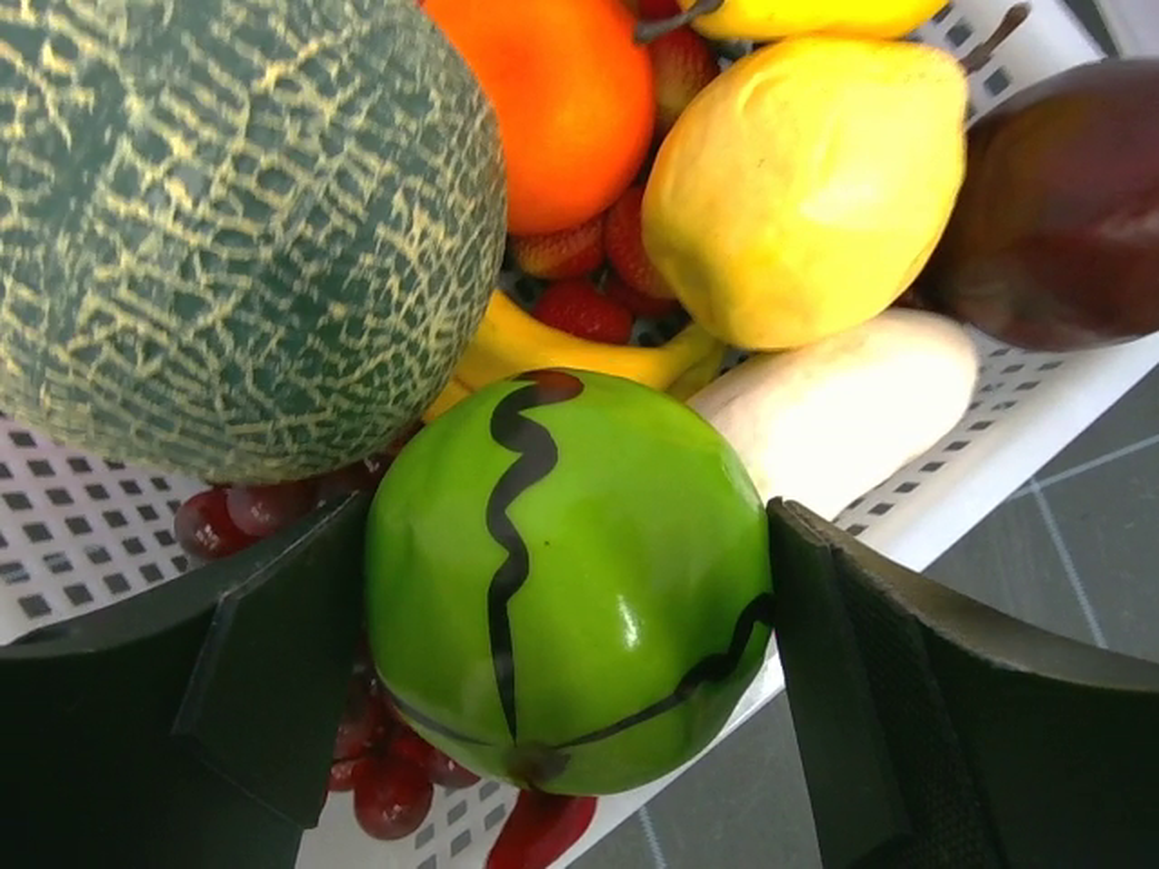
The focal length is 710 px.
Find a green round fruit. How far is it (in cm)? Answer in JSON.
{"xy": [569, 583], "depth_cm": 10.7}
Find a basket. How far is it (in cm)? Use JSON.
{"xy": [86, 524], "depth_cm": 19.9}
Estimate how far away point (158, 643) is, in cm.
7.3
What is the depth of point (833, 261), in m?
0.166
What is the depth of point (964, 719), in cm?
7.2
